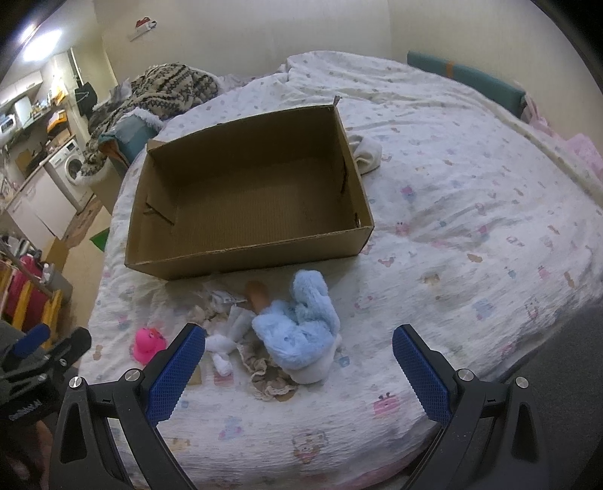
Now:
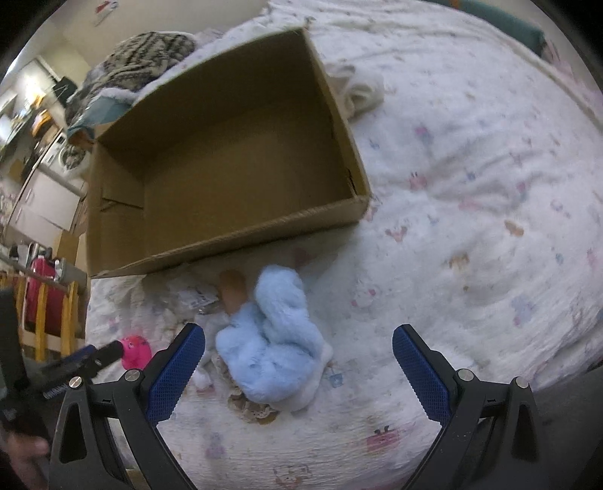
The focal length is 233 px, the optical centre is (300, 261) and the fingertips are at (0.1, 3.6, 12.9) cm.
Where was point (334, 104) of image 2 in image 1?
[351, 162]
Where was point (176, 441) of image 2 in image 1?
[187, 428]
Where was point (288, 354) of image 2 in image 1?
[316, 326]
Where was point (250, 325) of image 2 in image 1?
[280, 313]
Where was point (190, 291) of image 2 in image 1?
[222, 291]
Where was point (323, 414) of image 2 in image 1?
[335, 386]
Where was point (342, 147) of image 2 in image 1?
[352, 194]
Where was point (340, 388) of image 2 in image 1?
[348, 367]
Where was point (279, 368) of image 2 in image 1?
[309, 336]
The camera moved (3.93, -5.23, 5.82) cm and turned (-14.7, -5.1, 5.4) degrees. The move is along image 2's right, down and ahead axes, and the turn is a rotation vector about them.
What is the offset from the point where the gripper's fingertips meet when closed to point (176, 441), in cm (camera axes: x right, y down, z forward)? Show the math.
Match in image 1: (187, 428)
Lens distortion: too large to triangulate
Depth by eye ≈ 15.5 cm
Right of the camera ≈ -12.3 cm
Down from the camera ≈ 18.0 cm
From the fingertips = (right, down, depth) - fingertips = (-12.3, 18.0, 15.5) - (0.1, 3.6, 12.9) = (-12.4, 14.4, 2.6) cm
If I closed now, would that point be between the fingertips? no
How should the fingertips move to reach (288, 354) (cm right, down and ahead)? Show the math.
Match in image 1: (316, 326)
Lens distortion: small
Corrected for the turn = (316, 326) rotated by (14.7, 5.1, -5.4) degrees = (339, 262)
Parallax in y = 262 - 354 = -92 px
Pixels from centre = 262 - 261 = 1 px
Depth = (focal length * move down - pixels from centre * move ahead) / parallax = (233 * (-5.23) - 1 * 5.82) / (-92) = (-1218.59 - 5.82) / (-92) = -1224.41 / (-92) = 13.3 cm
Right of the camera ≈ -0.7 cm
Down from the camera ≈ 5.7 cm
From the fingertips = (right, down, depth) - fingertips = (-0.7, 5.7, 13.3) - (0.1, 3.6, 12.9) = (-0.8, 2.1, 0.4) cm
If I closed now, would that point be between the fingertips? no
